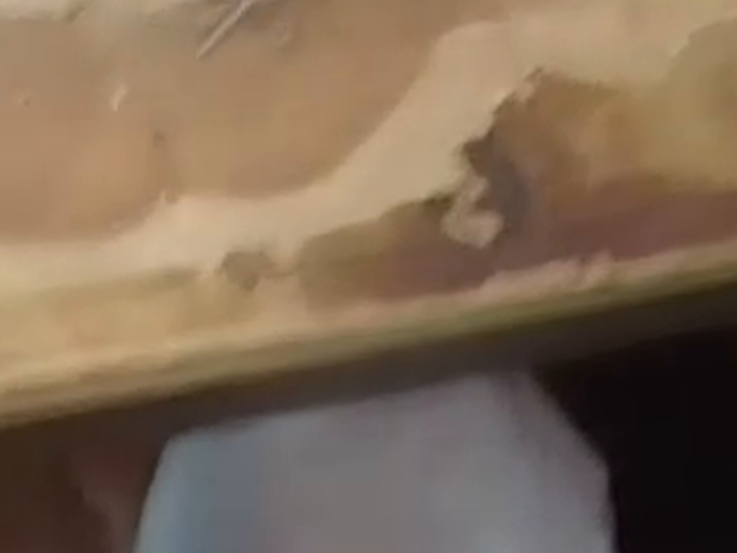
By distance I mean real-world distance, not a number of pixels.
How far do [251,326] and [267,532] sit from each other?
0.248 ft

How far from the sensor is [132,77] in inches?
16.94

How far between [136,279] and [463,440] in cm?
10.2

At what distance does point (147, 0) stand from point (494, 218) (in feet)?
0.379

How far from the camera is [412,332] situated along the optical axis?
0.406m

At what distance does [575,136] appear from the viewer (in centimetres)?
43.8

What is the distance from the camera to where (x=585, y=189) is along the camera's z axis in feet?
1.410

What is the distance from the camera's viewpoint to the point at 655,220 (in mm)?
426

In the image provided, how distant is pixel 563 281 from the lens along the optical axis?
0.417 meters

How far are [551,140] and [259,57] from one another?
0.082m

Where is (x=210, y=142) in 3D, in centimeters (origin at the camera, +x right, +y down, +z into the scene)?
(-4.3, -3.6, 42.6)

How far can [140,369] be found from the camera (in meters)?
0.390

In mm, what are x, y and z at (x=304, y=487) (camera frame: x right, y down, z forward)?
(-18, 58, 438)

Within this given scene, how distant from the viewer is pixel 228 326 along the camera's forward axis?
1.301ft

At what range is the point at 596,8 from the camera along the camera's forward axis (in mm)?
463

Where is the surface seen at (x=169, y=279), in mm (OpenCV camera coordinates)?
(-51, 1, 403)

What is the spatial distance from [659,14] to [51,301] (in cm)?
19.3
